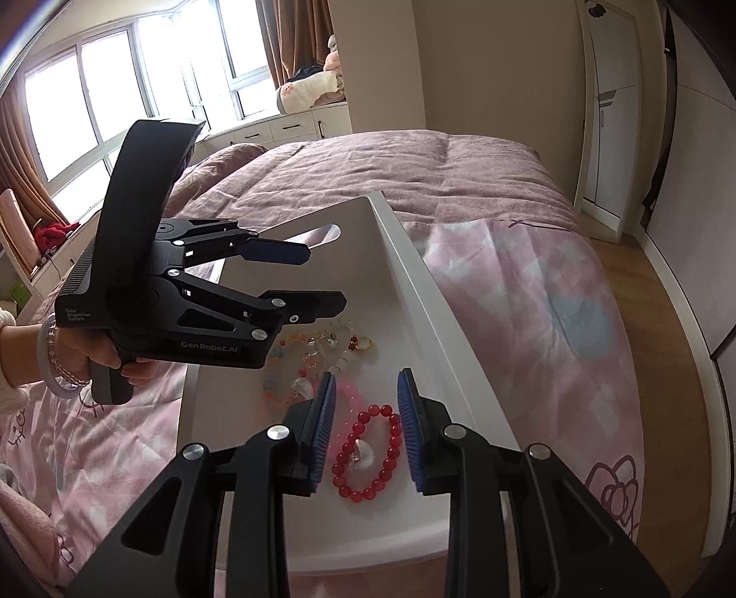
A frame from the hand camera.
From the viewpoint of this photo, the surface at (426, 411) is 87 mm away.
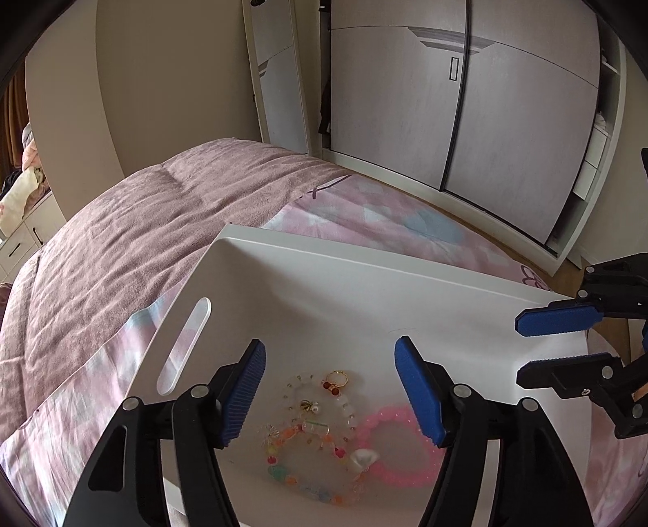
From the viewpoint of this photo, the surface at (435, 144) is 1219 mm away.
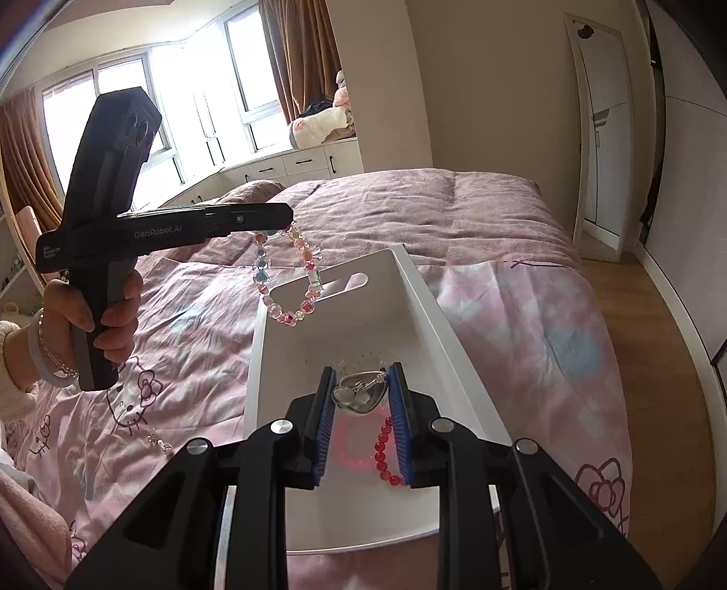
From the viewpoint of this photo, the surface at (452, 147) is 1238 mm away.
